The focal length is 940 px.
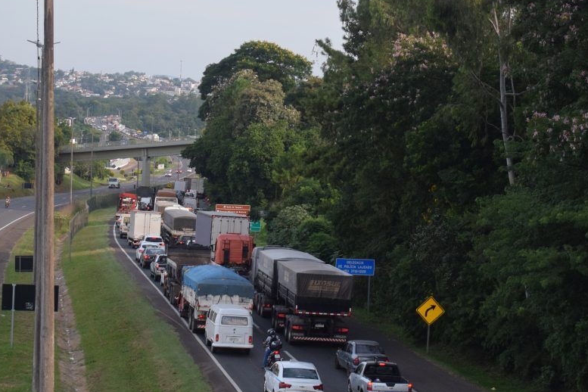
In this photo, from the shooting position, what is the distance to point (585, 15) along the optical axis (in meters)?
26.0

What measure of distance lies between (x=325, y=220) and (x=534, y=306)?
119 ft

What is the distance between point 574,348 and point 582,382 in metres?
1.62

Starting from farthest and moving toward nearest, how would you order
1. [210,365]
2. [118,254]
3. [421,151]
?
1. [118,254]
2. [421,151]
3. [210,365]

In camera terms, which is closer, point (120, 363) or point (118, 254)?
point (120, 363)

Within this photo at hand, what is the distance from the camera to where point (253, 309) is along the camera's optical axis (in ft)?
168

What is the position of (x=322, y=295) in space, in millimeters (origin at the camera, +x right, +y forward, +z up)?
(1215, 40819, -4316)

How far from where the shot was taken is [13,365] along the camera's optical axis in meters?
35.4

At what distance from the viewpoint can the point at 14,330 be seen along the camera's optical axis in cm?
4262

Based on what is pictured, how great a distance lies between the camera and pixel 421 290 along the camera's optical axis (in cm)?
4223

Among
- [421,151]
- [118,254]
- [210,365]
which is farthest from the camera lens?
[118,254]

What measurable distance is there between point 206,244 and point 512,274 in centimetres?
3983

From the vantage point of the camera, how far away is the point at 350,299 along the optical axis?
41225 mm

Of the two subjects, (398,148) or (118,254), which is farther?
(118,254)

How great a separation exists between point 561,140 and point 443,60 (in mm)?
17065

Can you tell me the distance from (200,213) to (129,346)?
27.5 m

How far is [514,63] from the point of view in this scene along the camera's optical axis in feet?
115

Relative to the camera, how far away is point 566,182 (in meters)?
27.2

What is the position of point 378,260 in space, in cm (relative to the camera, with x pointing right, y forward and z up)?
(459, 5139, -353)

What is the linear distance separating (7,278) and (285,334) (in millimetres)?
23288

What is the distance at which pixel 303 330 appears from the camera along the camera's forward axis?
136 ft

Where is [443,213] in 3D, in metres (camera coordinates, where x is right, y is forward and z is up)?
(7.12, 44.74, -0.81)
